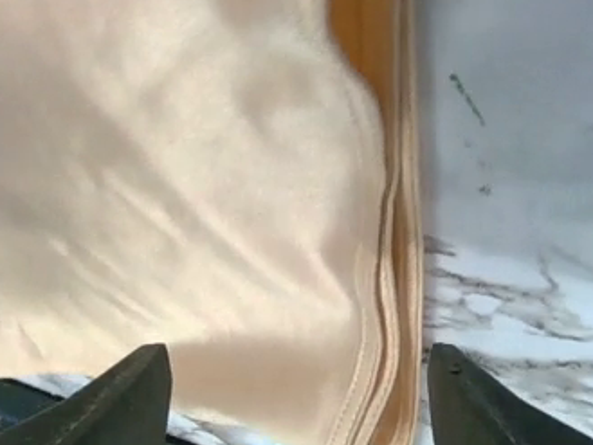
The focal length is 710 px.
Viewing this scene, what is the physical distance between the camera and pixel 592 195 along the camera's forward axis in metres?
0.15

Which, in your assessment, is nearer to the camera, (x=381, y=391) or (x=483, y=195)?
(x=483, y=195)

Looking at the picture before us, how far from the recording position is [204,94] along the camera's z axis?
0.18 m

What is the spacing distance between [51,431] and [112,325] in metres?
0.21

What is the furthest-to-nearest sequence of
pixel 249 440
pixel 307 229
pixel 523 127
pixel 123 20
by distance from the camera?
1. pixel 249 440
2. pixel 307 229
3. pixel 123 20
4. pixel 523 127

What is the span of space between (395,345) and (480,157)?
7.9 centimetres

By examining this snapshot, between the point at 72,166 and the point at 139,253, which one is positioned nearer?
the point at 72,166

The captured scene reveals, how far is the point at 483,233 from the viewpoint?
0.557 feet

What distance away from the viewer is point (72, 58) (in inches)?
7.36

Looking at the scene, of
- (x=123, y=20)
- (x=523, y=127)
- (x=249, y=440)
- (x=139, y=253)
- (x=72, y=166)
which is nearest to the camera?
(x=523, y=127)

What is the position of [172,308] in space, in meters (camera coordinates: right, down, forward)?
(-0.048, 0.034, 0.273)

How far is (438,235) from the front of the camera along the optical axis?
0.582 feet

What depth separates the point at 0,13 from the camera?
186 millimetres

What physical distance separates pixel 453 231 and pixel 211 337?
0.13 metres

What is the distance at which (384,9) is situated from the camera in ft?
0.42

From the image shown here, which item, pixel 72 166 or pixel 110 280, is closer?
pixel 72 166

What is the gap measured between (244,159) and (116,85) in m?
0.04

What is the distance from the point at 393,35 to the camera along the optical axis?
130 millimetres

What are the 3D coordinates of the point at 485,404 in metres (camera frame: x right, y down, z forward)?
(0.028, 0.027, 0.103)

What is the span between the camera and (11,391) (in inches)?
18.43

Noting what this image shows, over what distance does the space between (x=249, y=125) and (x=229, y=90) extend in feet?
0.03

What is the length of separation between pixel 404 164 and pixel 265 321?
4.21 inches

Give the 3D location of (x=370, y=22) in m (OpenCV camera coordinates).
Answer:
(0.014, -0.036, 0.131)
